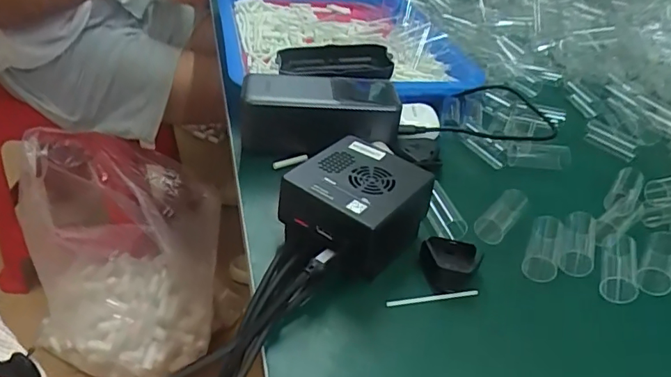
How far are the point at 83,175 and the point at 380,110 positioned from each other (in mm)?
667

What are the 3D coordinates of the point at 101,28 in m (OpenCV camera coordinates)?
(-0.406, -0.278, 0.860)

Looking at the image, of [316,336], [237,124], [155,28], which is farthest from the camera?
[155,28]

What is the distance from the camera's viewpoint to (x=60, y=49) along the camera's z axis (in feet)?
2.612

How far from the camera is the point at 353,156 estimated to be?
1.105 feet

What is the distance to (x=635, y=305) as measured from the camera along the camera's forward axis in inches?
12.58

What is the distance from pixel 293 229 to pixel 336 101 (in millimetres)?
123

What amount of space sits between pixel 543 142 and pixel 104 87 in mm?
732

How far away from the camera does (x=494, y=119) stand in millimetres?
501

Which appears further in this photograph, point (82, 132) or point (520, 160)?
point (82, 132)

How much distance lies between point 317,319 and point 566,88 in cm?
46.2

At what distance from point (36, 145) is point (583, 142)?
79.9 cm

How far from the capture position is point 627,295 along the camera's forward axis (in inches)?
12.48

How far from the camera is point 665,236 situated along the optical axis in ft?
1.186

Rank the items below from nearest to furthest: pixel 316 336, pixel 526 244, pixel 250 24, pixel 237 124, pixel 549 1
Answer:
pixel 316 336, pixel 526 244, pixel 237 124, pixel 250 24, pixel 549 1

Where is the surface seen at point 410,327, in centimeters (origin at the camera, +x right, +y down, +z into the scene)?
(4.4, 8.3, 29.5)

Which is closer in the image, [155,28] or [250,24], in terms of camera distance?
[250,24]

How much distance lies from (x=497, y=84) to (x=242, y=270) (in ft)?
2.684

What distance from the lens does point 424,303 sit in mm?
303

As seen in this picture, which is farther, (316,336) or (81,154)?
(81,154)

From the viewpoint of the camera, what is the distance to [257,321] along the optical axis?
271 mm

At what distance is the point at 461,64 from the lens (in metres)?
0.526

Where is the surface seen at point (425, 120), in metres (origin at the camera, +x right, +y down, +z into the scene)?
(0.079, -0.060, 0.435)
